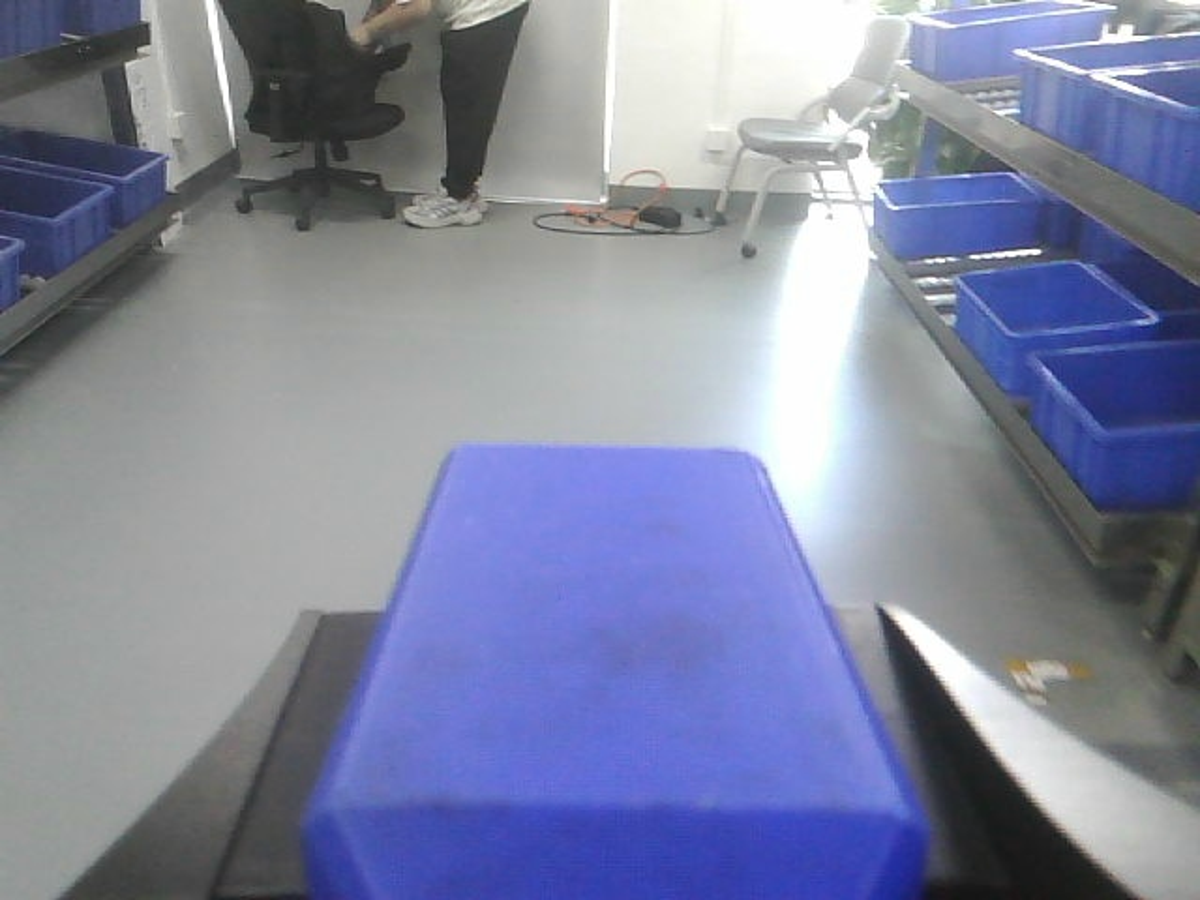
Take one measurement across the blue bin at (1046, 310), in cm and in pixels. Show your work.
Physical size ≈ 35.1 cm
Edge pixels: (968, 347), (1112, 280)
Size in the image = √((1112 − 968)² + (347 − 280)²) = 159 px
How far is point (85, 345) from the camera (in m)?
2.628
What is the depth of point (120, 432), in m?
2.219
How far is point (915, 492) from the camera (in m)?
2.049
